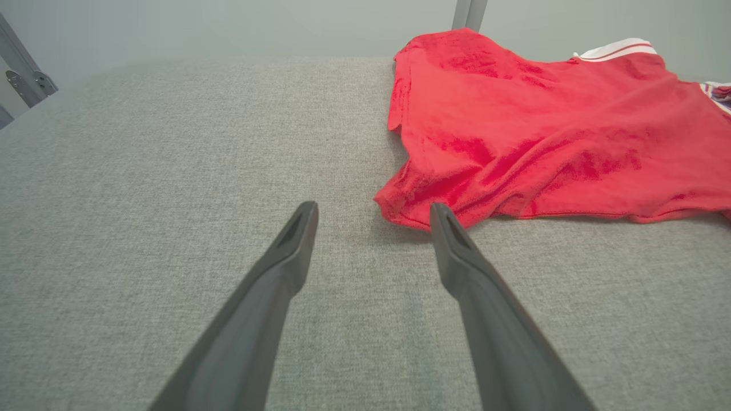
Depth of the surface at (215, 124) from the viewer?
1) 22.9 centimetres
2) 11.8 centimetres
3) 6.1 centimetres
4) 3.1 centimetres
1
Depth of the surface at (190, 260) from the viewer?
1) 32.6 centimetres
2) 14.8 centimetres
2
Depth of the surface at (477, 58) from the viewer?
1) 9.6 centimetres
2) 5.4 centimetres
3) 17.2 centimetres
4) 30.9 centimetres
4
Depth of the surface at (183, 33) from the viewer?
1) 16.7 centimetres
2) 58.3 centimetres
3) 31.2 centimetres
2
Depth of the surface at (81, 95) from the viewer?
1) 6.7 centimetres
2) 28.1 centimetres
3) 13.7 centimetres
2
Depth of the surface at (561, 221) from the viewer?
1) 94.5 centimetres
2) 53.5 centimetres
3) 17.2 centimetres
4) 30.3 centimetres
3
